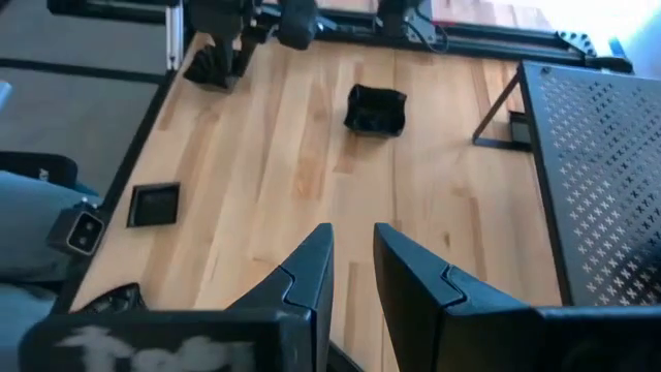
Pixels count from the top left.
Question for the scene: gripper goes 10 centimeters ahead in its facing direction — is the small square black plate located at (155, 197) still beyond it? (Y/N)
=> Y
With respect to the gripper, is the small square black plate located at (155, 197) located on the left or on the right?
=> left
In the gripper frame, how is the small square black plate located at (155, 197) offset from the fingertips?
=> left: 24.6 centimeters, down: 12.1 centimeters, forward: 32.1 centimeters
